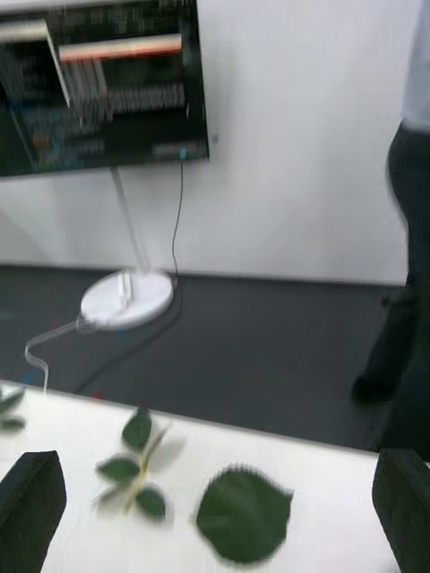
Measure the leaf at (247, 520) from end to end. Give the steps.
Actual size ≈ 8.9 cm
Opposite edges: (204, 493), (282, 542)
Size in pixels = sqrt((282 - 204)^2 + (542 - 493)^2) = 92 px
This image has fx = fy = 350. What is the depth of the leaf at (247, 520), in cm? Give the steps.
Depth = focal length * actual size / size in pixels = 350 * 8.9 / 92 = 33.9 cm
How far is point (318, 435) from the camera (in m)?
1.274
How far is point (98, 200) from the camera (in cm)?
211.0
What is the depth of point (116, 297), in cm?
206.3
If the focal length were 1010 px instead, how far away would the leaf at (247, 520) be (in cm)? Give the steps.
Depth = focal length * actual size / size in pixels = 1010 * 8.9 / 92 = 97.7 cm
